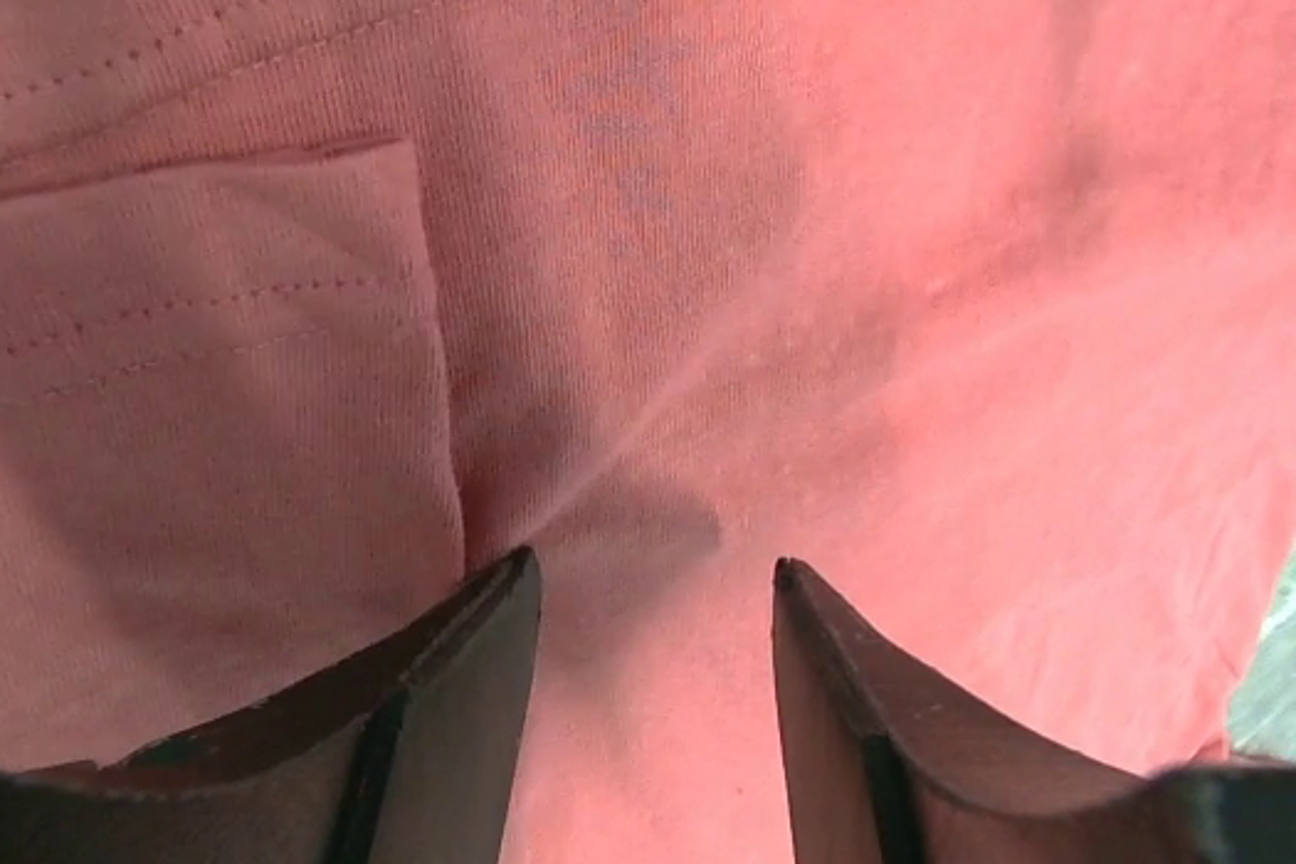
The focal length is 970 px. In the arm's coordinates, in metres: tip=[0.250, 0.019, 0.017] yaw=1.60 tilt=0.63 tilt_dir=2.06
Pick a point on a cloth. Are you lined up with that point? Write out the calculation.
Cloth: pixel (904, 225)
Where the gripper would land if lowered vertically: (610, 535)
Gap right in the image ≈ 0.055 m
Gap up in the image ≈ 0.041 m
Image right, in the arm's axes = (cos(yaw), sin(yaw)) = (cos(1.60), sin(1.60)) = (-0.029, 1.000)
Image up, in the arm's axes = (-sin(yaw), cos(yaw)) = (-1.000, -0.029)
Move = gap right × image right + gap up × image up = 0.055 × (-0.029, 1.000) + 0.041 × (-1.000, -0.029) = (-0.043, 0.054) m
Goal = tip + move = (0.250, 0.019) + (-0.043, 0.054) = (0.207, 0.073) m
Length of the move = √((-0.043)² + 0.054²) = 0.069 m
Lined up (within 0.02 m)? 0.069 ≥ 0.02, so no
